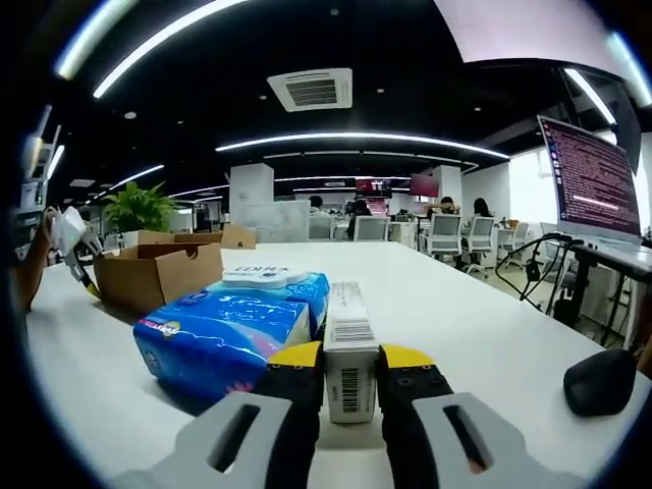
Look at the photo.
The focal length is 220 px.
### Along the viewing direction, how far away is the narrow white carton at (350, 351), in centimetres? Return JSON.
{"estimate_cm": 9.7}

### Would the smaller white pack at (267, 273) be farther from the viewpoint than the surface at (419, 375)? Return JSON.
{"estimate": true}

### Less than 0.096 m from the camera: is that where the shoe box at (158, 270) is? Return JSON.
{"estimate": false}

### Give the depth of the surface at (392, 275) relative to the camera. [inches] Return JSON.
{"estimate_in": 18.5}

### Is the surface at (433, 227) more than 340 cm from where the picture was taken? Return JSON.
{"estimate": false}

